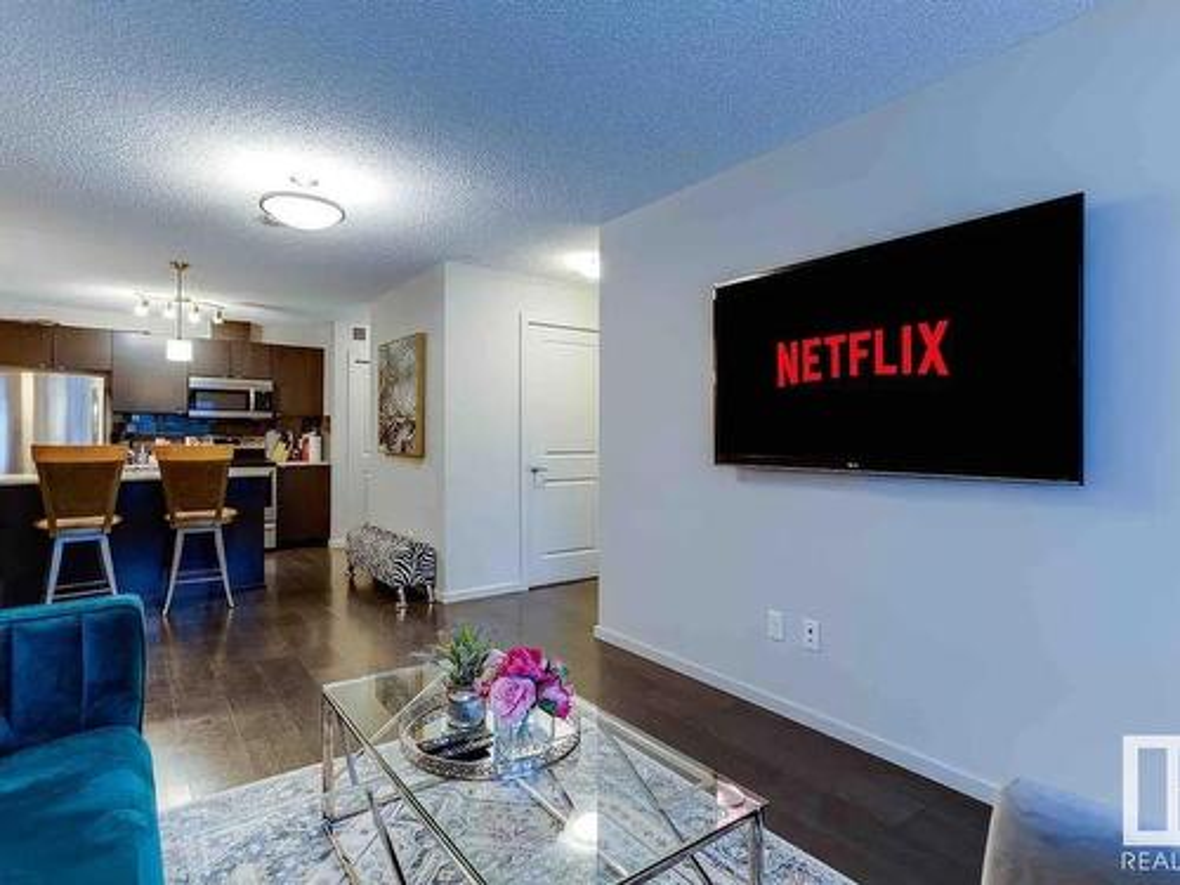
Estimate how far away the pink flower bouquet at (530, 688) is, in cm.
156.9
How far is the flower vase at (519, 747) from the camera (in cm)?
159.5
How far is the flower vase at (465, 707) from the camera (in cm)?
165.3
